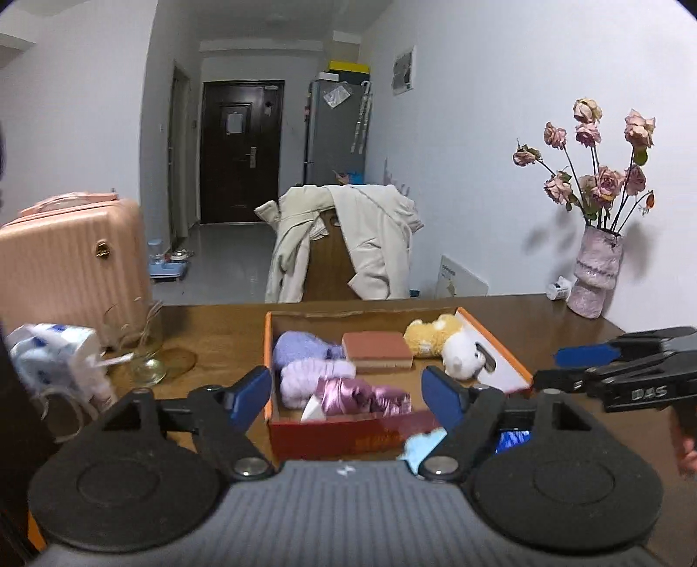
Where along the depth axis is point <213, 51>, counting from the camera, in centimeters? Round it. About 324 centimeters.
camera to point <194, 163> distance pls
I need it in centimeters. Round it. About 392 centimeters.
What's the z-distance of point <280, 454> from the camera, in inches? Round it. About 12 inches.
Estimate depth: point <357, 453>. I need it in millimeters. About 330 millimeters.
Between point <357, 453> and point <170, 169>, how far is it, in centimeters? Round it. About 372 centimeters.
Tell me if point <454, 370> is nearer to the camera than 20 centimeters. No.
